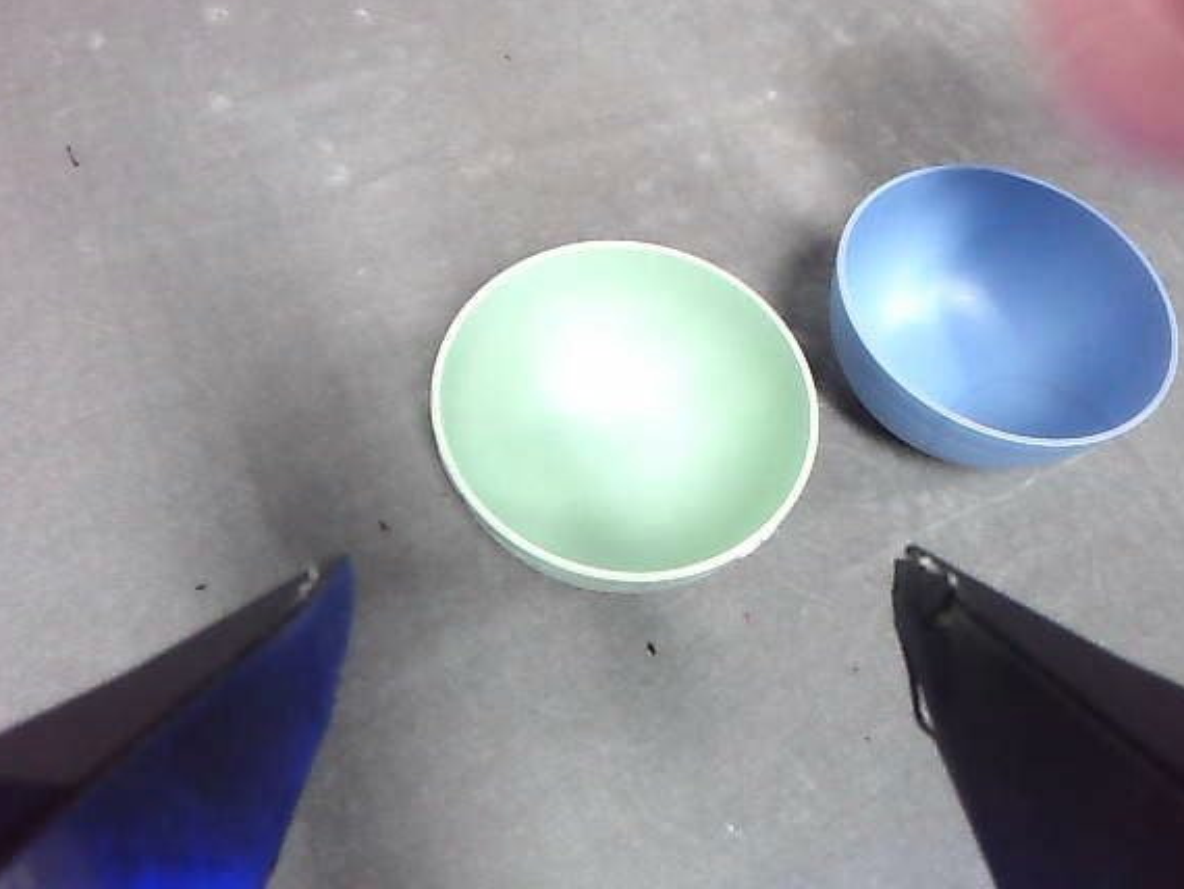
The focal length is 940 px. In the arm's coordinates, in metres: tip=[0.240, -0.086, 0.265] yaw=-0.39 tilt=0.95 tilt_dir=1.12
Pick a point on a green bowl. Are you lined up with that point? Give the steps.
Green bowl: pixel (624, 412)
Where the gripper would land, going straight down: (569, 855)
Gap right in the image ≈ 0.019 m
Gap up in the image ≈ 0.181 m
Image right, in the arm's axes = (cos(yaw), sin(yaw)) = (cos(-0.39), sin(-0.39)) = (0.925, -0.380)
Image up, in the arm's axes = (-sin(yaw), cos(yaw)) = (0.380, 0.925)
Move = gap right × image right + gap up × image up = 0.019 × (0.925, -0.380) + 0.181 × (0.380, 0.925) = (0.086, 0.160) m
Goal = tip + move = (0.240, -0.086) + (0.086, 0.160) = (0.326, 0.074) m
Distance to move = √(0.086² + 0.160²) = 0.182 m
Lined up (within 0.02 m)? 0.182 ≥ 0.02, so no
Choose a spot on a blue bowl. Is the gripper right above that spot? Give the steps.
Blue bowl: pixel (1008, 320)
Where the gripper would land, going straight down: (569, 855)
Gap right in the image ≈ 0.209 m
Gap up in the image ≈ 0.237 m
Image right, in the arm's axes = (cos(yaw), sin(yaw)) = (cos(-0.39), sin(-0.39)) = (0.925, -0.380)
Image up, in the arm's axes = (-sin(yaw), cos(yaw)) = (0.380, 0.925)
Move = gap right × image right + gap up × image up = 0.209 × (0.925, -0.380) + 0.237 × (0.380, 0.925) = (0.283, 0.140) m
Goal = tip + move = (0.240, -0.086) + (0.283, 0.140) = (0.523, 0.054) m
Distance to move = √(0.283² + 0.140²) = 0.316 m
Lined up (within 0.02 m)? 0.316 ≥ 0.02, so no
